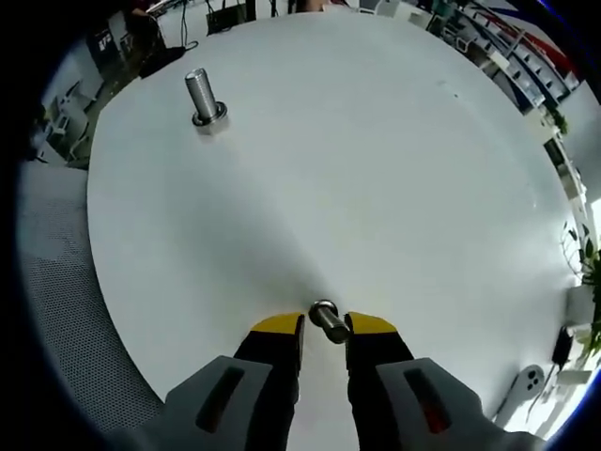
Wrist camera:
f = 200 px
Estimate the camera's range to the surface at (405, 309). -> 133 millimeters
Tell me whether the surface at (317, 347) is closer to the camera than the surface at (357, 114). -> yes
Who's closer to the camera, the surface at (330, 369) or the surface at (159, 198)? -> the surface at (330, 369)
